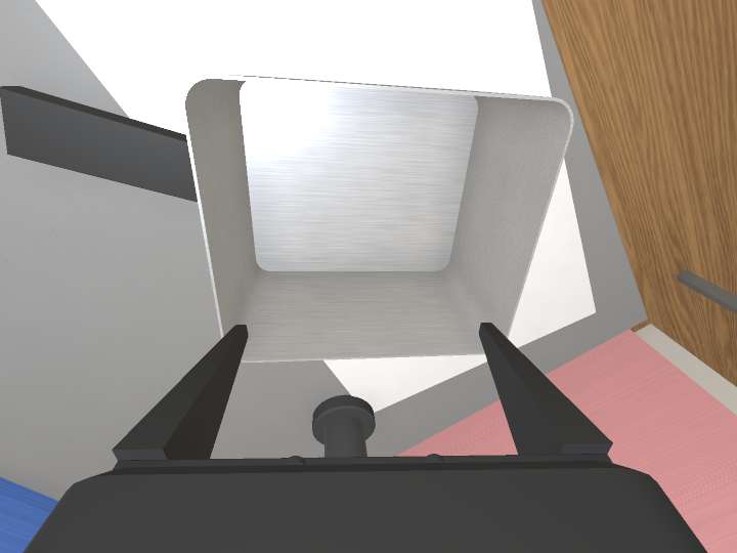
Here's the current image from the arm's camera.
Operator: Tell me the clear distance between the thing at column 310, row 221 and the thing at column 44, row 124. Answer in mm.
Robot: 7 millimeters
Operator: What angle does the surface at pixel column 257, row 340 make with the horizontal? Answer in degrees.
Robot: 90°
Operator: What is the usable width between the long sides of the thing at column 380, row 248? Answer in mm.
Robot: 186 millimeters
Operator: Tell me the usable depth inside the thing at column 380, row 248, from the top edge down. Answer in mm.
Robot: 143 millimeters
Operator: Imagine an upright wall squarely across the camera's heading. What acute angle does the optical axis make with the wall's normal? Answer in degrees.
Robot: 60°
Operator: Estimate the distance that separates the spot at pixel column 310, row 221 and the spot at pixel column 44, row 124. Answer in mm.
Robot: 225 millimeters
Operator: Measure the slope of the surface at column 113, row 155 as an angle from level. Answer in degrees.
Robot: 0°
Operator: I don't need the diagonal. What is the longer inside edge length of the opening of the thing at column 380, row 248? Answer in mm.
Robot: 217 millimeters
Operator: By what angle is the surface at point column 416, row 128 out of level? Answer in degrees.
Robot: 0°
